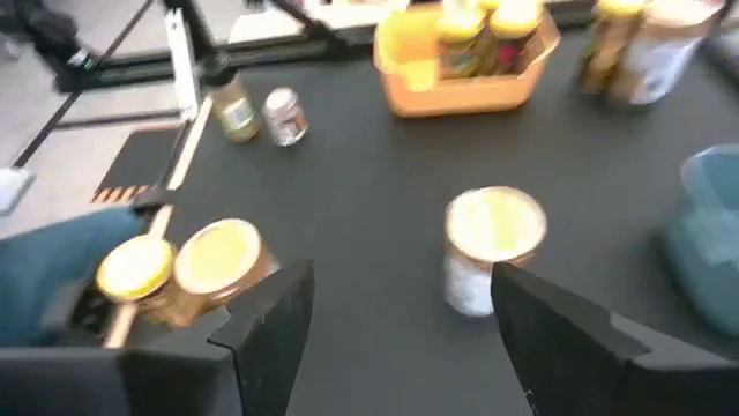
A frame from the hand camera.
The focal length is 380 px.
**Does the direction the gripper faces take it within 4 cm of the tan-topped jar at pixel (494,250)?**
no

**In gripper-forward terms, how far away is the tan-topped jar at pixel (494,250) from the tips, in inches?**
around 4.7 in

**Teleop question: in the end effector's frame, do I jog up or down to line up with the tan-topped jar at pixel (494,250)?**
down

